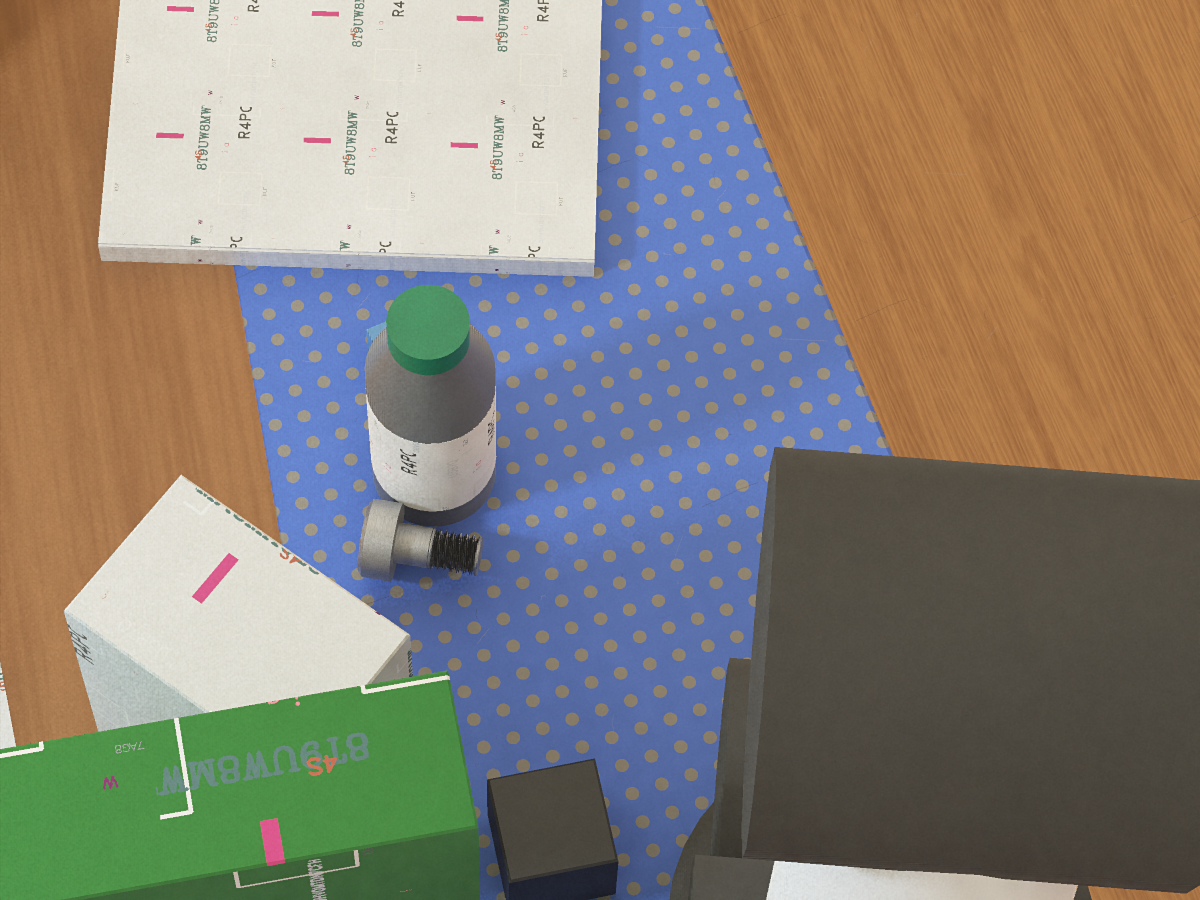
Depth estimate for the bolt at (410,544), please. [m] Roughly is fine. Return JSON.
Answer:
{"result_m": 1.4}
Depth estimate for the bottle at (431,408), please. [m] Roughly is fine. Return JSON.
Answer:
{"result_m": 1.4}
Depth estimate for the cube at (552,833), please. [m] Roughly is fine. Return JSON.
Answer:
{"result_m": 1.4}
Depth estimate for pixel (29,338), please. [m] Roughly is fine. Return JSON.
Answer:
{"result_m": 1.5}
Depth estimate for pixel (338,132), please. [m] Roughly is fine. Return JSON.
Answer:
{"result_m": 1.5}
Depth estimate for pixel (417,172), please. [m] Roughly is fine. Return JSON.
Answer:
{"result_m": 1.5}
Measure how far pixel (371,819) and the bolt at (410,544) are from each other. [m] Roughly is fine. Return JSON.
Answer:
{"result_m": 0.3}
Pixel (1112,469) further away than pixel (114,180)? Return JSON.
Answer:
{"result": true}
